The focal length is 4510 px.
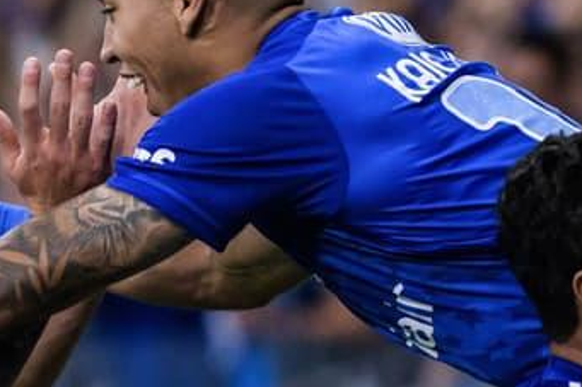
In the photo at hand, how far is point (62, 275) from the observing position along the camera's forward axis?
26.9 feet

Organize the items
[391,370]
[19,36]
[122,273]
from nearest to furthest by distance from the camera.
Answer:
[122,273]
[391,370]
[19,36]

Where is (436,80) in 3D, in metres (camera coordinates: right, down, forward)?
(0.28, -0.22, 8.65)

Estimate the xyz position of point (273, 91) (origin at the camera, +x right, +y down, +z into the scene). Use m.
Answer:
(-0.03, -0.19, 8.38)

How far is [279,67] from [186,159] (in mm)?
352

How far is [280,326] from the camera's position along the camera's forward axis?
17357 millimetres

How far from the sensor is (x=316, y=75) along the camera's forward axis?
27.9 ft

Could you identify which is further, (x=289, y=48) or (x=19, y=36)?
(x=19, y=36)

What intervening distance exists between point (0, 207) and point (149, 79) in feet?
2.77

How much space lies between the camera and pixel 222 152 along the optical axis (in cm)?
823

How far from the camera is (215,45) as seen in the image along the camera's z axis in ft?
29.1

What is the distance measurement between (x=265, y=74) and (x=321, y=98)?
114 millimetres

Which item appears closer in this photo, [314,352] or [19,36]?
[314,352]

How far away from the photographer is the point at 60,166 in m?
8.68

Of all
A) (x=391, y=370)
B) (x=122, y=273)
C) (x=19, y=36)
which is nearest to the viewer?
(x=122, y=273)

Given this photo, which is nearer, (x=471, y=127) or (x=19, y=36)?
(x=471, y=127)

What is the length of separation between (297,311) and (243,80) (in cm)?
918

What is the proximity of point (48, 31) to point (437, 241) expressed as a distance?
1396 cm

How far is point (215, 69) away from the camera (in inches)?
350

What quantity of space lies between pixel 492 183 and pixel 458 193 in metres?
0.07

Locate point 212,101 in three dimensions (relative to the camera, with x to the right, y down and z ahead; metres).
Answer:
(-0.14, -0.17, 8.33)

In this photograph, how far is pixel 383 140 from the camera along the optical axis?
844cm

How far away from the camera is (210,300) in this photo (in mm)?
10520
